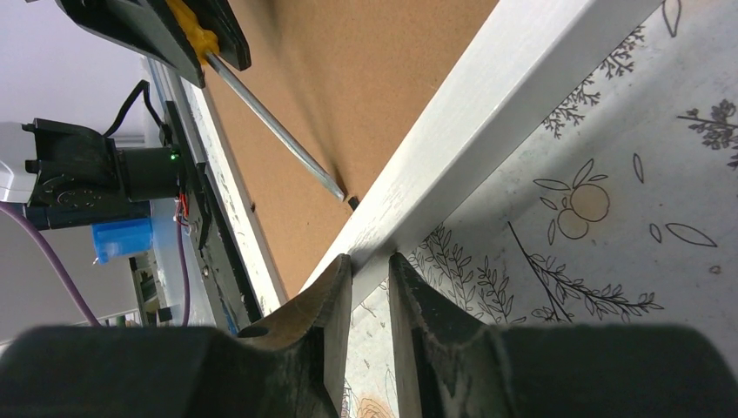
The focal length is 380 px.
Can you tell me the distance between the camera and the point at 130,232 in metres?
0.882

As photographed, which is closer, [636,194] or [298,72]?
[636,194]

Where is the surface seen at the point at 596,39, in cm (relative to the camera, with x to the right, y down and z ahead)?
(5.0, -3.8, 8.2)

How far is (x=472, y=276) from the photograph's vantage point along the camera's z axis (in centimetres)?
13.3

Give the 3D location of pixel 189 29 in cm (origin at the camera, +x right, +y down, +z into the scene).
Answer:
(-8.0, -8.1, 16.3)

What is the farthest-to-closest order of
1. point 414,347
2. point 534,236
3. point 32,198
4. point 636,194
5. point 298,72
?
point 32,198 > point 298,72 > point 534,236 > point 636,194 > point 414,347

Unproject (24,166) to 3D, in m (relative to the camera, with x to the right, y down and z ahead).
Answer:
(-0.319, -0.043, 0.341)

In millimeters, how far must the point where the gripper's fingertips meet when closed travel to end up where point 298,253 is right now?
62

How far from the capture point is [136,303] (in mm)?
2117

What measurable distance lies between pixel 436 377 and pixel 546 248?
0.075 m

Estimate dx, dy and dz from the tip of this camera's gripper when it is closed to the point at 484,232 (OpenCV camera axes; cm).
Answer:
(3.8, -1.2, -2.3)

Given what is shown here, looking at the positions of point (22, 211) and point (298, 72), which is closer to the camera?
point (298, 72)

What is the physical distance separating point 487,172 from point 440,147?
2.4 cm

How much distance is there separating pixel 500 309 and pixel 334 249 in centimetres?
6.7

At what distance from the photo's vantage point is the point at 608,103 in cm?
9.2

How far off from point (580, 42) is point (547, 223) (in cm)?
4.9

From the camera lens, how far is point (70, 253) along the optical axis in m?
1.849

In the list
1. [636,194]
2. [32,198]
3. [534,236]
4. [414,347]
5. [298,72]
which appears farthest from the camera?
[32,198]

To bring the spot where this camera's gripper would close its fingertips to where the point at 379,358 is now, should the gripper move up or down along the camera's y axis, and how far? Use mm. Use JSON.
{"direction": "down", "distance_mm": 54}

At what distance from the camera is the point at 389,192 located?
4.77 inches

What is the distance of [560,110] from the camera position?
3.97 inches

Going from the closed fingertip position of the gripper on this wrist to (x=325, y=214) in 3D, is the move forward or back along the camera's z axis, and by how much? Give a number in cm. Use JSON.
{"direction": "forward", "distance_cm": 2.1}

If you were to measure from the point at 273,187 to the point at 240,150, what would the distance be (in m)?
0.055

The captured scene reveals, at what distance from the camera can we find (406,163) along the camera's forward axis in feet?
0.369

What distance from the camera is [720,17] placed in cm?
7.4

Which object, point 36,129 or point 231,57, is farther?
point 36,129

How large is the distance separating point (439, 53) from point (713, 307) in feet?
0.293
